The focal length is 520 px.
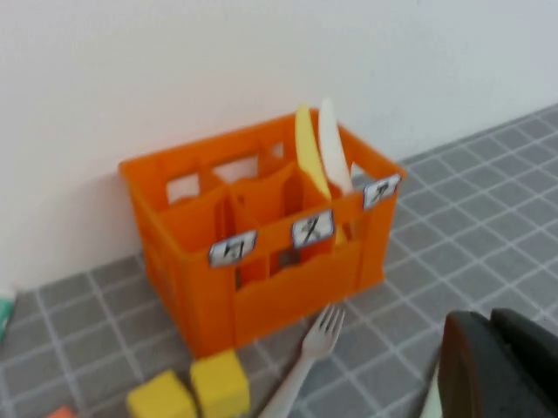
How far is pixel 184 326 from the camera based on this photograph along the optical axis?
1.538ft

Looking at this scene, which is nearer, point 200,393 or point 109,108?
point 200,393

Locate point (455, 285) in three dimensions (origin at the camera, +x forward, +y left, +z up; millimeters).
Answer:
(517, -176, -70)

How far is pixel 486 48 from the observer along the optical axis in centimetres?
64.3

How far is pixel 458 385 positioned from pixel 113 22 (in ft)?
1.419

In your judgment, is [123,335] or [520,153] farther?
[520,153]

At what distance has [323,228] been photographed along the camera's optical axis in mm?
435

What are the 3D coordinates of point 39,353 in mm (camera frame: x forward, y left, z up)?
(478, 212, -126)

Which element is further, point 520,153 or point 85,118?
point 520,153

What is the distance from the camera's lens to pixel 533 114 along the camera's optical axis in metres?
0.786

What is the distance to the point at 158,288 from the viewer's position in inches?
20.31

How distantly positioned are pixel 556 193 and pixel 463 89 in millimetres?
170

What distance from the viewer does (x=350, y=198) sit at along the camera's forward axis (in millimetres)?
436

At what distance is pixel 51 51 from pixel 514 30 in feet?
1.737

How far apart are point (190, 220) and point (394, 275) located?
0.209m

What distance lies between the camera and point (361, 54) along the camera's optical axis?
1.841 ft

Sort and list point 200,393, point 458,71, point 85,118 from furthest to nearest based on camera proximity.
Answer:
point 458,71 > point 85,118 > point 200,393

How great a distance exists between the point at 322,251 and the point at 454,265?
0.519ft

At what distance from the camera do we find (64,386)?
452 mm

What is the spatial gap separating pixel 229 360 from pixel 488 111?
0.519 metres

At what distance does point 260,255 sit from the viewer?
0.414 m

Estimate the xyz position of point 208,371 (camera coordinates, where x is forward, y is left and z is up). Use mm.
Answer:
(405, 51, -121)

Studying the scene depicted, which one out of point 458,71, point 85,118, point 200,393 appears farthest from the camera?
point 458,71
